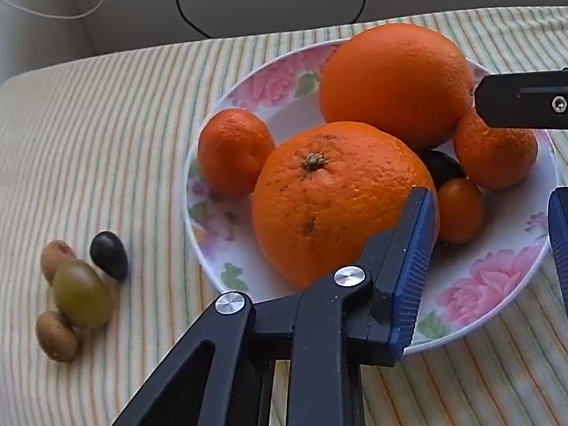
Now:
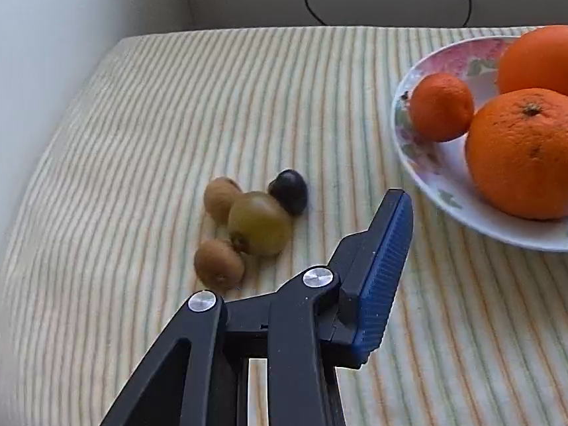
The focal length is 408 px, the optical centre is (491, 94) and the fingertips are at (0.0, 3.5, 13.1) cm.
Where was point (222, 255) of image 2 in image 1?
[51, 330]
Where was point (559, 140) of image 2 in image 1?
[341, 210]
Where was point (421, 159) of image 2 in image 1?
[213, 221]
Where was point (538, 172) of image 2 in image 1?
[315, 256]
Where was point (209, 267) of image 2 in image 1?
[45, 342]
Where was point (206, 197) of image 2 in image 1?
[42, 264]
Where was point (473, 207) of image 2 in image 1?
[265, 286]
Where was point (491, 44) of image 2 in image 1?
[327, 52]
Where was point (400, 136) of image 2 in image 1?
[192, 192]
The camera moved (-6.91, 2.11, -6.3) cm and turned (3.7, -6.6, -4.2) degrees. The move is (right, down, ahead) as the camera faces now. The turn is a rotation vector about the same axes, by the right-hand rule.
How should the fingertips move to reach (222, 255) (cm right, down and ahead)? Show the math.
In image 1: (51, 330)
Lens distortion: too large to triangulate
Depth by eye ≈ 14.9 cm
Right of the camera ≈ -12.7 cm
Down from the camera ≈ 7.6 cm
From the fingertips = (right, down, depth) - fingertips = (-12.7, 7.6, 14.9) - (0.0, 3.5, 13.1) = (-12.7, 4.1, 1.8) cm
Between the fingers? no
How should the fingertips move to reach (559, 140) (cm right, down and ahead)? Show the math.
In image 1: (341, 210)
Lens distortion: significant, but it mostly cancels in the depth
With the camera's turn undone = (341, 210) rotated by (-3.7, 6.6, 4.2) degrees = (381, 225)
Disparity in x = 381 - 559 = -178 px
Pixels from centre = 381 - 491 = -110 px
Depth = (focal length * move right - pixels from centre * move ahead) / disparity = (408 * (-6.91) - (-110) * (-6.3)) / (-178) = (-2819.28 - 693) / (-178) = -3512.28 / (-178) = 19.7 cm
Right of the camera = (x - centre x) * depth / focal length = (559 - 491) * 19.7 / 408 = 3.3 cm
Down from the camera = (y - centre y) * depth / focal length = (140 - 94) * 19.7 / 408 = 2.2 cm
From the fingertips = (right, down, depth) - fingertips = (3.3, 2.2, 19.7) - (0.0, 3.5, 13.1) = (3.3, -1.3, 6.6) cm
Between the fingers? no
